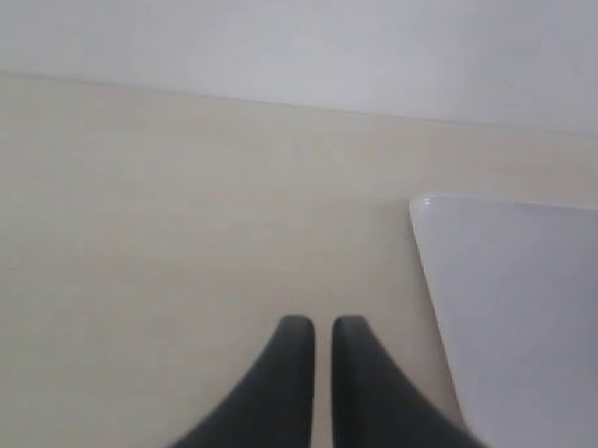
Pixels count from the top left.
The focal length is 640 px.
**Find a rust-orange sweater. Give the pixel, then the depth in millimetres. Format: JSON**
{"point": null, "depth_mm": null}

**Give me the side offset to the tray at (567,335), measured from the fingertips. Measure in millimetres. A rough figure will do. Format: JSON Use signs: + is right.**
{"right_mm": 148}

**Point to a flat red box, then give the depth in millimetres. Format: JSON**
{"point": null, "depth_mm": null}

